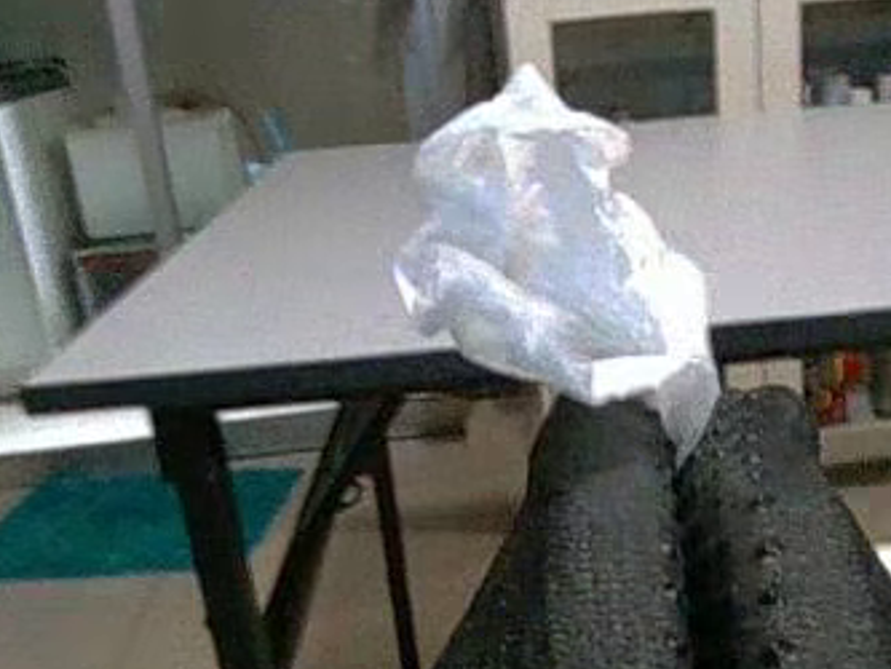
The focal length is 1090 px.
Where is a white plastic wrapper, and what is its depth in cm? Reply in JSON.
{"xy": [541, 266], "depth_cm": 9.1}
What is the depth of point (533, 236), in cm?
9.2
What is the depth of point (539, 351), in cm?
8.8
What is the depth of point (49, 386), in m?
0.581
